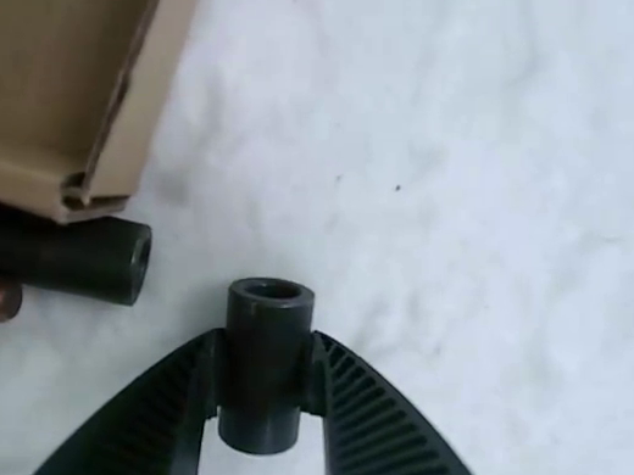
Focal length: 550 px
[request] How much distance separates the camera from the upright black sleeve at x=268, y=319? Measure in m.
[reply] 0.111
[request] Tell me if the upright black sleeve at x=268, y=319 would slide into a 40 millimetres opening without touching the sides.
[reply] Yes
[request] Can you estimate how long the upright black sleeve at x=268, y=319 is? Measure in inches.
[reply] 1.5
